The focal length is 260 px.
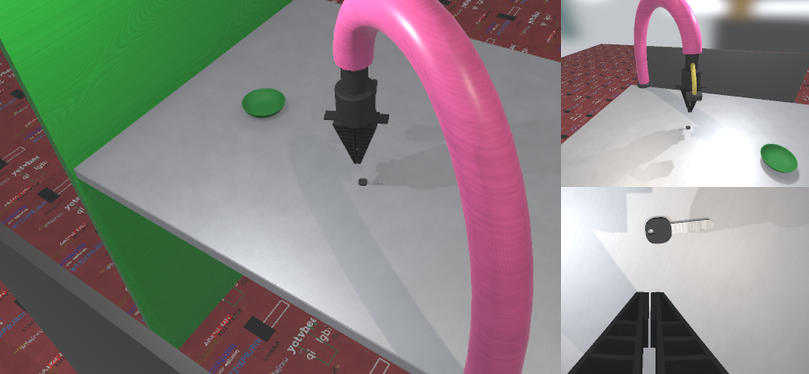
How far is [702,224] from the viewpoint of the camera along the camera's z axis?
0.176 m

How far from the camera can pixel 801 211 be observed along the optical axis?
18.9 cm

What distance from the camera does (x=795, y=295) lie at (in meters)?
0.227

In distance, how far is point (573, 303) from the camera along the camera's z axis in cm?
19.2

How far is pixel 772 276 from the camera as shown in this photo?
212 mm

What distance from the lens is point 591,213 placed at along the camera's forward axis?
0.162 m
